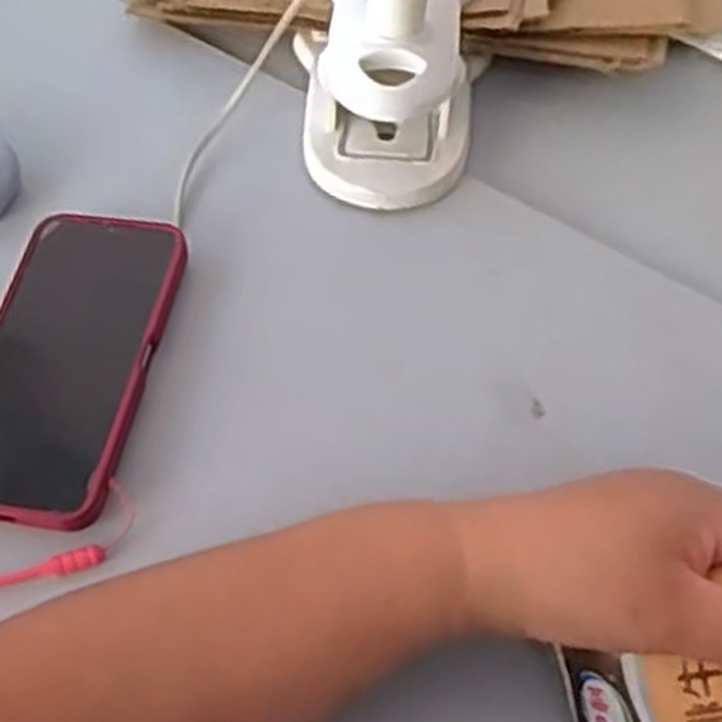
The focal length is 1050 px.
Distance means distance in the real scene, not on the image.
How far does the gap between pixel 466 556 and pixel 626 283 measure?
0.678 feet

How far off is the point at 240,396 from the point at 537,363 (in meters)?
0.138

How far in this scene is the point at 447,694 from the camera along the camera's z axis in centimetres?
39.6

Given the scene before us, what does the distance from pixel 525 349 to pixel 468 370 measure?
29mm

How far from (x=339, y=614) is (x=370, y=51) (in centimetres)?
28.4

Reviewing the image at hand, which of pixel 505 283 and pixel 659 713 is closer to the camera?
pixel 659 713

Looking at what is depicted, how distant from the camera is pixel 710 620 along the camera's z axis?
354mm

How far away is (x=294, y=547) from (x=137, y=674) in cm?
7.2

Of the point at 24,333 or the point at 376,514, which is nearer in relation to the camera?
the point at 376,514

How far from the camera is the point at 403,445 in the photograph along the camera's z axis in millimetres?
478

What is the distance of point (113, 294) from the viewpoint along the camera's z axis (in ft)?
1.659

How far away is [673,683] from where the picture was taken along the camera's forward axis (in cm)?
37.4

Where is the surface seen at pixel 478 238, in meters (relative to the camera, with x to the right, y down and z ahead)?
(0.058, -0.060, 0.532)

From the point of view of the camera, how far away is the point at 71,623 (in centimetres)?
34.1

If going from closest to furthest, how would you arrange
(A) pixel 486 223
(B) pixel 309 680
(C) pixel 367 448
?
(B) pixel 309 680, (C) pixel 367 448, (A) pixel 486 223

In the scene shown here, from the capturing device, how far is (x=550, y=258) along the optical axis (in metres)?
0.528

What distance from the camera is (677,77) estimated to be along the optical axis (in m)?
0.613

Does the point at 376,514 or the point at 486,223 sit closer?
the point at 376,514

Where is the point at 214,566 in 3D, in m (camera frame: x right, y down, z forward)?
(-0.052, 0.073, 0.367)

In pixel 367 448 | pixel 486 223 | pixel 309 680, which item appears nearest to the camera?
pixel 309 680

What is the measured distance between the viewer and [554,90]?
23.91 inches

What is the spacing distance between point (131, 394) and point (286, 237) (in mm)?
114

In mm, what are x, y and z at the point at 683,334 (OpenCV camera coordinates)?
(150, -12, 503)
